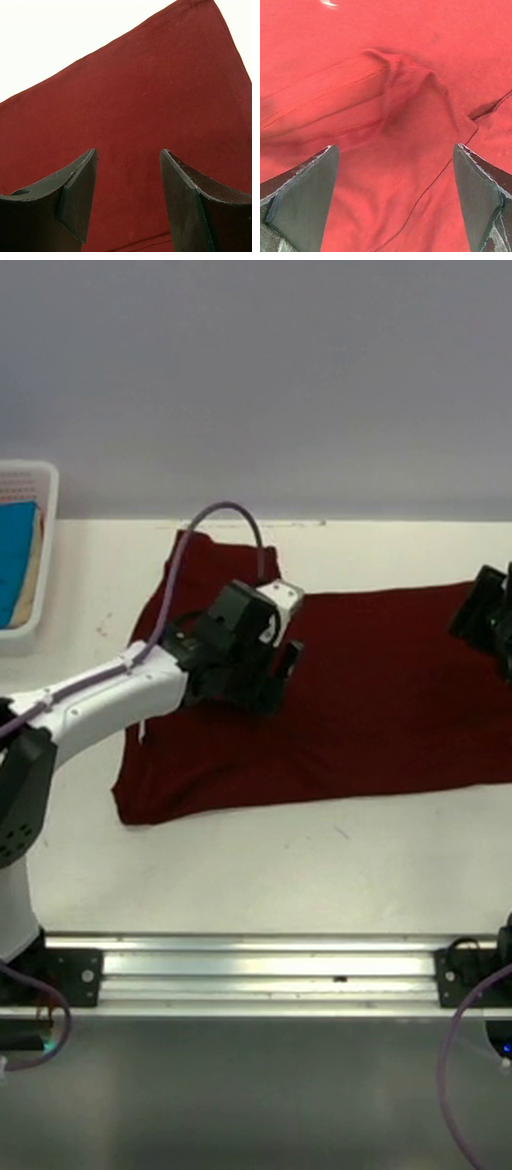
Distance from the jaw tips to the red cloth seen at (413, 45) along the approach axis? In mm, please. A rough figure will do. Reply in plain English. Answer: Looks like 95 mm.
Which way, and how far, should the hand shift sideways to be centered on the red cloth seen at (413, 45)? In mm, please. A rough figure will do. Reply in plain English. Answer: That's 11 mm to the right.
